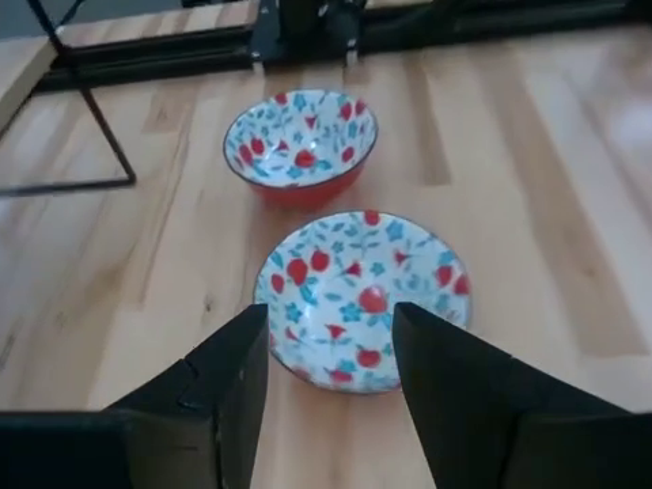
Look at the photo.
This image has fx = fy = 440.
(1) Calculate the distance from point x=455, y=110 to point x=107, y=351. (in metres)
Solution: Around 0.368 metres
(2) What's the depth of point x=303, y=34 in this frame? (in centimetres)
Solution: Around 49.6 centimetres
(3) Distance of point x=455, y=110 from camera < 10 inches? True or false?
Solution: False
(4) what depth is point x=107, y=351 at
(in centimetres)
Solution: Around 30.2 centimetres
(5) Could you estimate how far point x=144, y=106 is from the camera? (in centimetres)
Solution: Around 49.6 centimetres
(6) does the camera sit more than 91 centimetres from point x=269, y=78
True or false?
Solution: False
